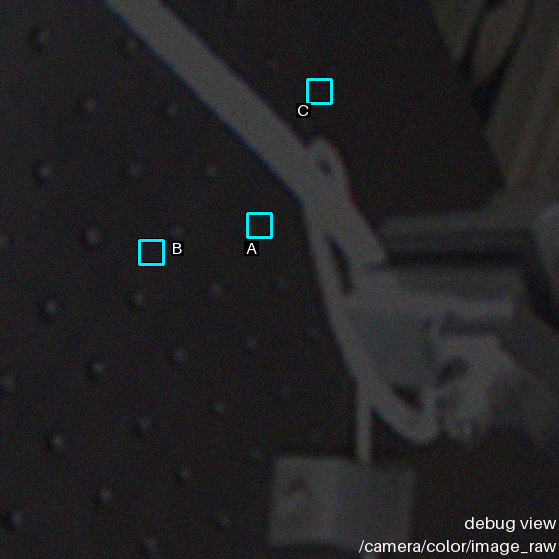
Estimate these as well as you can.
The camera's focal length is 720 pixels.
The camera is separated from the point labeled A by 30 cm.
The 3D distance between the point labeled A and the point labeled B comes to 5 cm.
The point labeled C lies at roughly 32 cm from the camera.
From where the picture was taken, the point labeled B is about 26 cm away.
